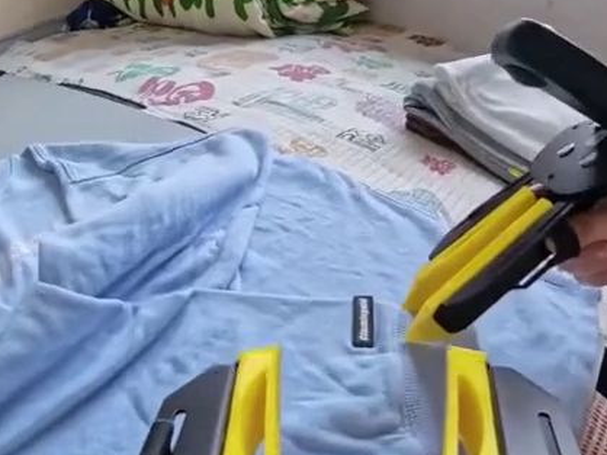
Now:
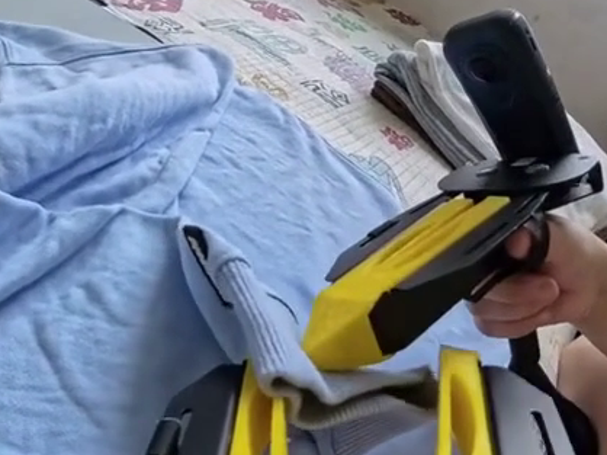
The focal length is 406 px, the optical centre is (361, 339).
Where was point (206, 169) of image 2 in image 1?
[260, 239]
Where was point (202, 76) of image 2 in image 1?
[241, 157]
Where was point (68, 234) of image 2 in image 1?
[151, 321]
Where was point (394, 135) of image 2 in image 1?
[434, 162]
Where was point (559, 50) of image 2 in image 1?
[582, 28]
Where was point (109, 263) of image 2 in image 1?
[189, 339]
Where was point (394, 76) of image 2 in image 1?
[421, 105]
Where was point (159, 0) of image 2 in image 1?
[192, 91]
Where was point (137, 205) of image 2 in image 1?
[205, 285]
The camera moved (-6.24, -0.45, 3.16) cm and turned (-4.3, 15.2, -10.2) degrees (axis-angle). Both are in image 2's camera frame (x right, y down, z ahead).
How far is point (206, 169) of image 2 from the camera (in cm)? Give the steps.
Same point in image 1: (260, 239)
Lens distortion: too large to triangulate
Estimated depth ≈ 49.7 cm
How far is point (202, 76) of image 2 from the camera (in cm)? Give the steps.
Same point in image 1: (241, 157)
Lens distortion: too large to triangulate
Estimated depth ≈ 52.6 cm
